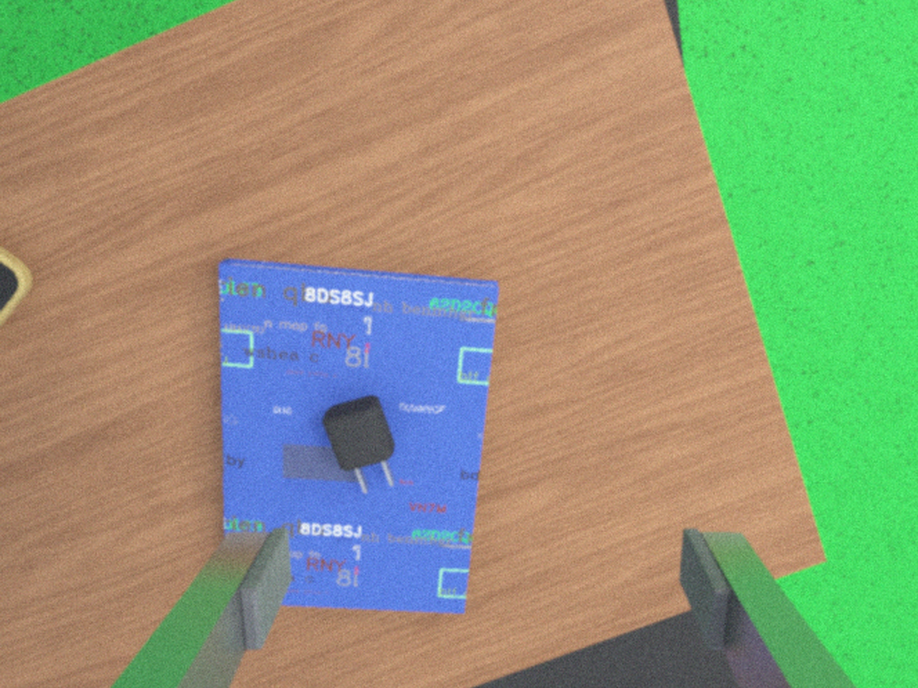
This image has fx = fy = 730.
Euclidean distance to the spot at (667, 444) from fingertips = 266 mm.
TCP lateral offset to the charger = 56 mm to the left.
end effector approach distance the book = 214 mm.
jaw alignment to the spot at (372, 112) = 48 mm to the left, then 72 mm up.
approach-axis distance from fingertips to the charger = 198 mm.
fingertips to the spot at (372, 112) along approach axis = 217 mm.
